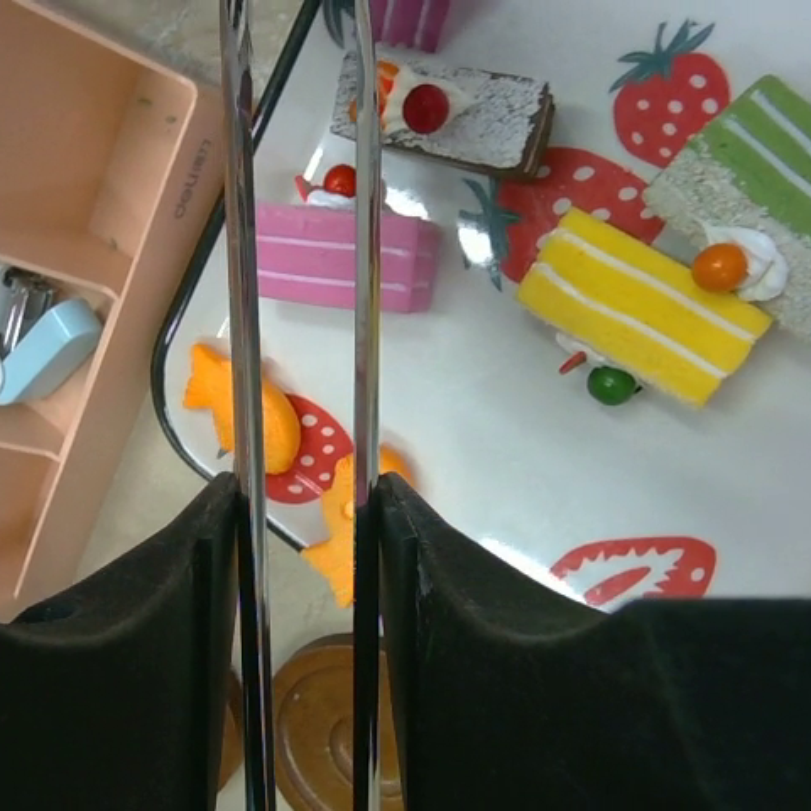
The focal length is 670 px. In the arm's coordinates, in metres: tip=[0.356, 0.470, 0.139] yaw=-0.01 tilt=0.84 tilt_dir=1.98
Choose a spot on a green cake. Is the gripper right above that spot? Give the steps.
Green cake: at (762, 169)
Spot straight below the gripper: (438, 415)
Error right in the image: about 0.093 m
Error up in the image: about 0.075 m
Image right, in the arm's axes = (cos(yaw), sin(yaw)) = (cos(-0.01), sin(-0.01)) = (1.000, -0.010)
Image up, in the arm's axes = (-sin(yaw), cos(yaw)) = (0.010, 1.000)
Move = error right * image right + error up * image up = 0.093 * (1.000, -0.010) + 0.075 * (0.010, 1.000) = (0.094, 0.074) m
Goal = tip + move = (0.356, 0.470) + (0.094, 0.074) = (0.450, 0.544) m
Distance to move = sqrt(0.094^2 + 0.074^2) = 0.120 m
Lined up (within 0.02 m)? 0.120 >= 0.02, so no
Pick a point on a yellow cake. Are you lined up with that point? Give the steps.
Yellow cake: at (604, 288)
Spot straight below the gripper: (438, 415)
Error right in the image: about 0.057 m
Error up in the image: about 0.046 m
Image right, in the arm's axes = (cos(yaw), sin(yaw)) = (cos(-0.01), sin(-0.01)) = (1.000, -0.010)
Image up, in the arm's axes = (-sin(yaw), cos(yaw)) = (0.010, 1.000)
Move = error right * image right + error up * image up = 0.057 * (1.000, -0.010) + 0.046 * (0.010, 1.000) = (0.057, 0.045) m
Goal = tip + move = (0.356, 0.470) + (0.057, 0.045) = (0.413, 0.515) m
Distance to move = sqrt(0.057^2 + 0.045^2) = 0.073 m
Lined up (within 0.02 m)? 0.073 >= 0.02, so no
